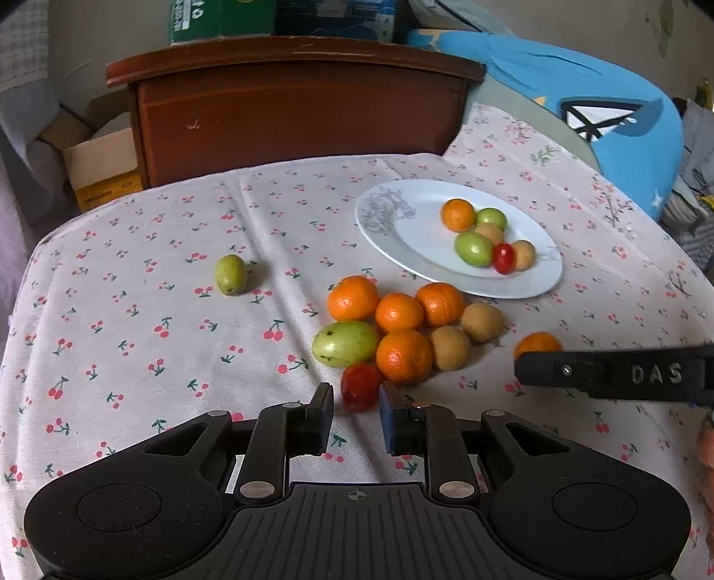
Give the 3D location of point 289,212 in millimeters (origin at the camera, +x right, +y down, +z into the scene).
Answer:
(-65, -76, 323)

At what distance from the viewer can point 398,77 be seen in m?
0.391

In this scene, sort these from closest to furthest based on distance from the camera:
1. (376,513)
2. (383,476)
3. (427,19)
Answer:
(376,513)
(383,476)
(427,19)

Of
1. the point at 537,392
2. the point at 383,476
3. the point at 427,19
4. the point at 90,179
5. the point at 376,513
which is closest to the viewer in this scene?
the point at 376,513

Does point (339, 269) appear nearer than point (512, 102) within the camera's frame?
Yes

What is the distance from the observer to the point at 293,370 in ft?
0.624

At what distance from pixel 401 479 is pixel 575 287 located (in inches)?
9.90

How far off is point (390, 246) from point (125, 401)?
0.223 m

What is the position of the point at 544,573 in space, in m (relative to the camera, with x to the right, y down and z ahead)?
(0.029, 0.043, 0.033)

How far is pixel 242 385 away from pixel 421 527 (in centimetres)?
15.1

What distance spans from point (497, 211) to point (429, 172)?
0.548 ft

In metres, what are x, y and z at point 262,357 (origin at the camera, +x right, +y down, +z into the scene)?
(-0.056, 0.040, 0.194)

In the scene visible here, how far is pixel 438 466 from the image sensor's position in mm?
65

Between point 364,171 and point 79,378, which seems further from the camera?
point 364,171

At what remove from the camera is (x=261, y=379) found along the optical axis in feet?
0.600

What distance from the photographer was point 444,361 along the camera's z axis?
0.604ft

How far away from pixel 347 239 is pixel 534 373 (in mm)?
193

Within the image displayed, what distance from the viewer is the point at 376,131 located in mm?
438

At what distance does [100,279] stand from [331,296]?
201 millimetres

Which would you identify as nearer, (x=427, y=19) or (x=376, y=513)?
(x=376, y=513)

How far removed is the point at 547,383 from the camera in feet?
0.498

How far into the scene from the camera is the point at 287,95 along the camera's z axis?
0.353 metres

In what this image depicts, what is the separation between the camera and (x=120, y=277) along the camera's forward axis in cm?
23.4
